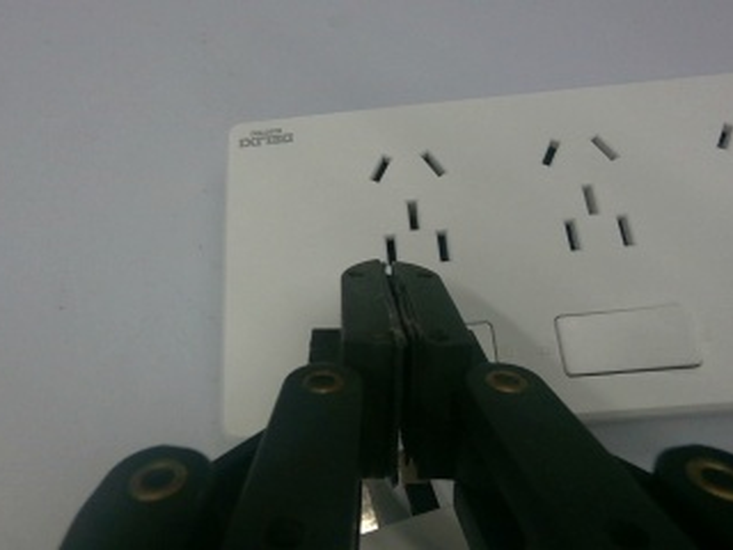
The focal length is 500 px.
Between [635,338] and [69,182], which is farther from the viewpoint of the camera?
[69,182]

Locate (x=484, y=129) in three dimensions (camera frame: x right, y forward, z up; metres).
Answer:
(0.032, 0.137, 0.039)

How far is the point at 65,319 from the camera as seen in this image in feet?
0.489

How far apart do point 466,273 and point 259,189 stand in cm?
5.9

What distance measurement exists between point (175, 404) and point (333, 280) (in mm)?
60

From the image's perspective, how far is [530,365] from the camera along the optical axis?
0.378 ft

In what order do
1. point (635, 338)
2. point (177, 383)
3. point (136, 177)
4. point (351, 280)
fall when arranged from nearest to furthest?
point (351, 280) < point (635, 338) < point (177, 383) < point (136, 177)

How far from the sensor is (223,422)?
0.114 m

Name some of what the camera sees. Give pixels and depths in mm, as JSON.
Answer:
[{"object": "white power strip", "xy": [589, 182], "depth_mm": 130}]

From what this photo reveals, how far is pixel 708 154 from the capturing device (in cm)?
13.1

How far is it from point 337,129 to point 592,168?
2.67 inches

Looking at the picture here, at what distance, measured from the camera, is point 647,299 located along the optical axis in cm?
11.9

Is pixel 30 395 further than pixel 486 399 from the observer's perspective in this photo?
Yes

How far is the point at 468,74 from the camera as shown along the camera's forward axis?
0.173m

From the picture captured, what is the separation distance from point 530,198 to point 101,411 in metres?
0.132

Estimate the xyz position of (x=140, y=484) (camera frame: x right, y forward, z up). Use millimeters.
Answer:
(-26, 56, -24)

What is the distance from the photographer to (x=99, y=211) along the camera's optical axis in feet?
0.529

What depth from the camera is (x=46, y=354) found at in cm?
14.6
